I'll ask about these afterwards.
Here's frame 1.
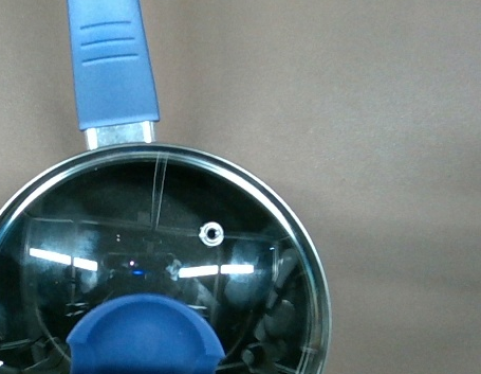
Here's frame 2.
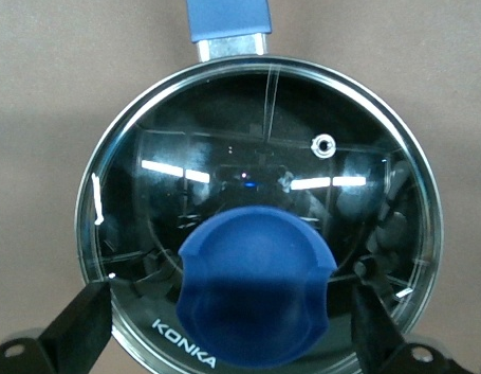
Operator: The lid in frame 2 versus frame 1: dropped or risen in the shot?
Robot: Risen.
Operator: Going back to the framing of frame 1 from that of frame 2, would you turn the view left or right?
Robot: Right.
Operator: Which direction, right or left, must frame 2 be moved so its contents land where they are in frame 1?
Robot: Left.
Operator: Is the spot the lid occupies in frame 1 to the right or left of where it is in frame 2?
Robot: Left.
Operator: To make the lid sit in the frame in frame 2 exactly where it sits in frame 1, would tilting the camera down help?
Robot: No.
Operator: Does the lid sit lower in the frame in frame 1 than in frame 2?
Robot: Yes.
